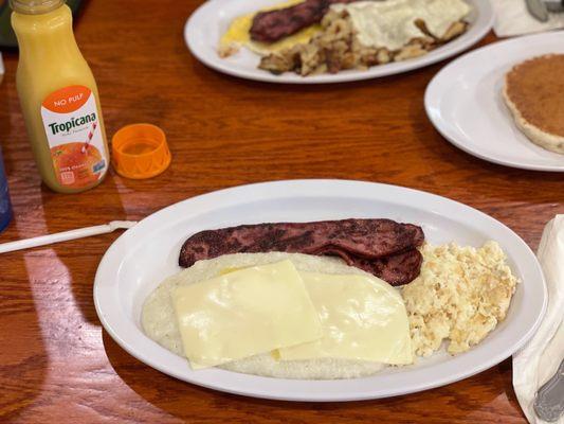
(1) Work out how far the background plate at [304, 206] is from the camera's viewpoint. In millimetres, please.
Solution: 825 millimetres
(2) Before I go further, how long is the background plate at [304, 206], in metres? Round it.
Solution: 0.30 metres
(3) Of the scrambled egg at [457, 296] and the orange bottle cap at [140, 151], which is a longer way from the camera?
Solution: the orange bottle cap
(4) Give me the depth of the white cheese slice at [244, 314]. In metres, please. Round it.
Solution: 0.71 metres
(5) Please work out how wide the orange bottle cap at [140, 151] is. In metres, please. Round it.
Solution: 0.04 metres
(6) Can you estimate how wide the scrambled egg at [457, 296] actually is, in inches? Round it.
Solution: 3 inches
